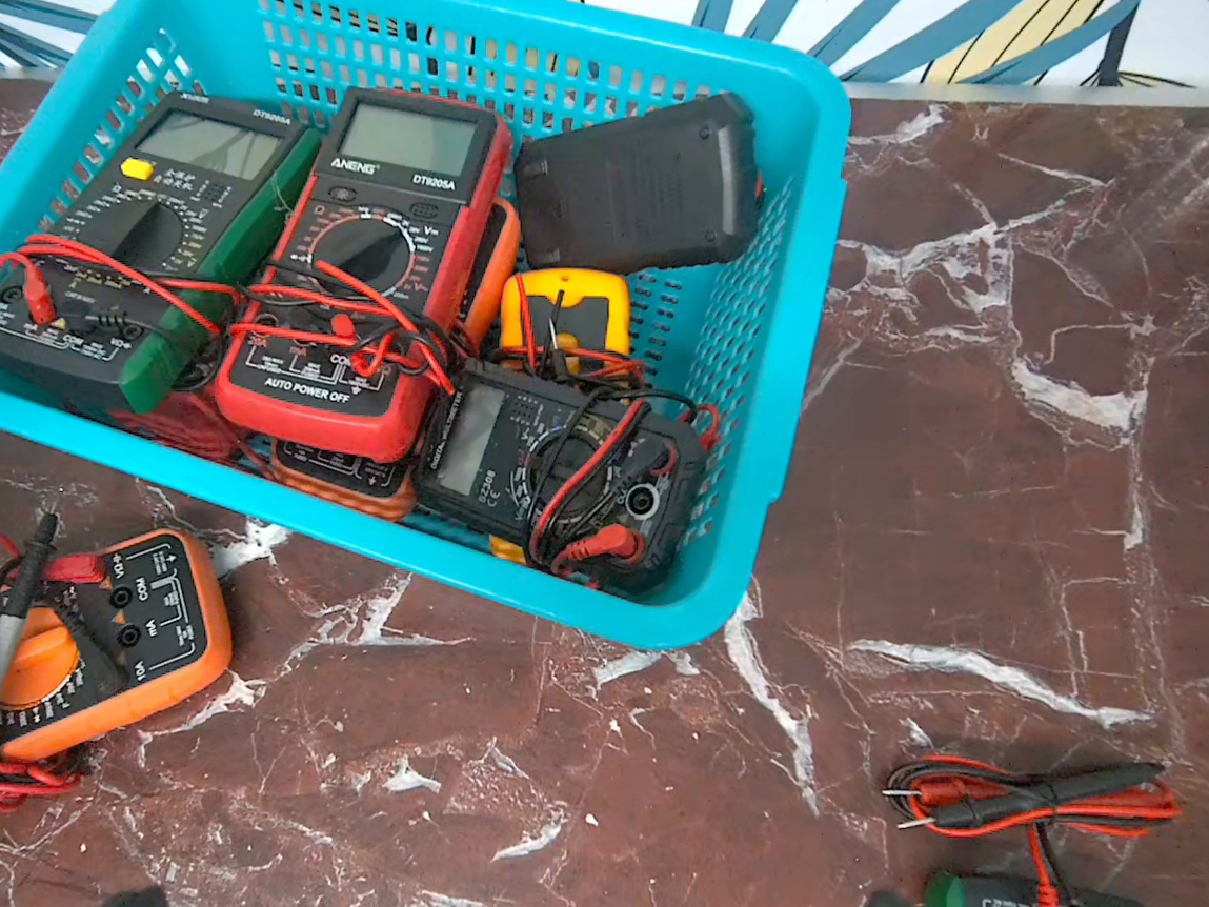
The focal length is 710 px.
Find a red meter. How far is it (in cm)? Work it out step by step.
Position in the image: (387, 223)
Edge pixels: (279, 243), (461, 298)
Size in pixels = √((461 − 279)² + (298 − 243)²) = 190 px
True size ≈ 8.7 cm
Distance from the camera = focal length × true size / size in pixels = 710 × 8.7 / 190 = 32.5 cm
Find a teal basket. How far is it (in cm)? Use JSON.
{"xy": [276, 25], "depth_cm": 38.2}
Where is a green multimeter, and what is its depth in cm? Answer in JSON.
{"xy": [184, 209], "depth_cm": 31.9}
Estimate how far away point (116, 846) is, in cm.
32.8
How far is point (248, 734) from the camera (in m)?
0.341
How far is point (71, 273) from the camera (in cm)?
29.9
